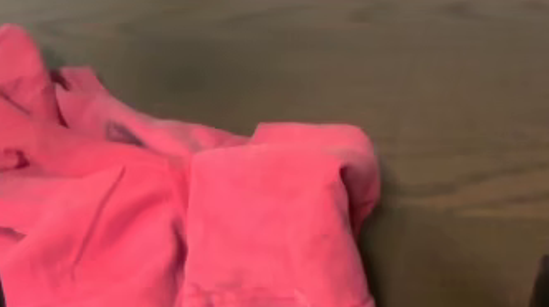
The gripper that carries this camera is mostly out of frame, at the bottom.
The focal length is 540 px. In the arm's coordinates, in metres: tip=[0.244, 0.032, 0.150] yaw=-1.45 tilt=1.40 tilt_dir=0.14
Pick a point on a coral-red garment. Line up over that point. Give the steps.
Coral-red garment: pixel (162, 226)
Going straight down, the gripper lands: below the picture
Offset right in the picture ≈ -0.065 m
Offset up in the picture ≈ 0.134 m
Picture right, in the arm's axes = (cos(yaw), sin(yaw)) = (cos(-1.45), sin(-1.45)) = (0.121, -0.993)
Picture up, in the arm's axes = (-sin(yaw), cos(yaw)) = (0.993, 0.121)
Move = offset right × picture right + offset up × picture up = -0.065 × (0.121, -0.993) + 0.134 × (0.993, 0.121) = (0.125, 0.081) m
Goal = tip + move = (0.244, 0.032) + (0.125, 0.081) = (0.369, 0.113) m
Distance to move = √(0.125² + 0.081²) = 0.149 m
Lined up before moving (within 0.02 m)? 0.149 ≥ 0.02, so no
